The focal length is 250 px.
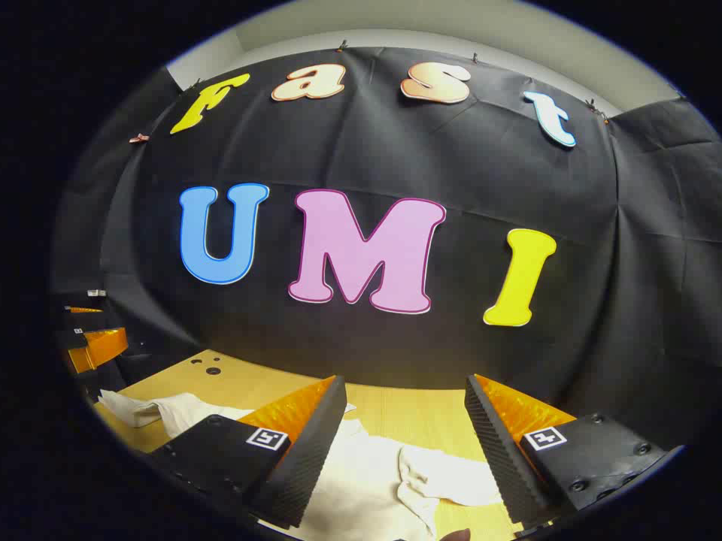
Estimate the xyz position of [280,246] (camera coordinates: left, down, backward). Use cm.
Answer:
(20.5, -6.8, -59.2)

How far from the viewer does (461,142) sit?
52.0cm

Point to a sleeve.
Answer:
(450, 475)

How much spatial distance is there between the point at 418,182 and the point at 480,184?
0.537 feet

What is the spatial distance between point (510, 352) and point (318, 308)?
59.9cm

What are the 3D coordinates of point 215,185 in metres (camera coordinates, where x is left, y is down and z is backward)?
(0.427, -0.270, -0.561)

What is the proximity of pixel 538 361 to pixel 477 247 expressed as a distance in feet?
1.707

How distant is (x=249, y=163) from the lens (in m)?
0.568

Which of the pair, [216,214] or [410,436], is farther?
[216,214]

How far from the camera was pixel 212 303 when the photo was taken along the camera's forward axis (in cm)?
64.2

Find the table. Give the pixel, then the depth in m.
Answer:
(404,417), 0.527 m

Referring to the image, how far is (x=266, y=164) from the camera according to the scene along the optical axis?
0.565 metres

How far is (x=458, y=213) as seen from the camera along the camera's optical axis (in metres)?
0.548

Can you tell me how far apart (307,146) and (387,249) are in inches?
14.85

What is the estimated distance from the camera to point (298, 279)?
604 millimetres

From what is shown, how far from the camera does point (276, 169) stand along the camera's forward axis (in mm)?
565

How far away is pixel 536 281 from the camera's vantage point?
0.558 m

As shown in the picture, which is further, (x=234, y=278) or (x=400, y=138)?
(x=234, y=278)
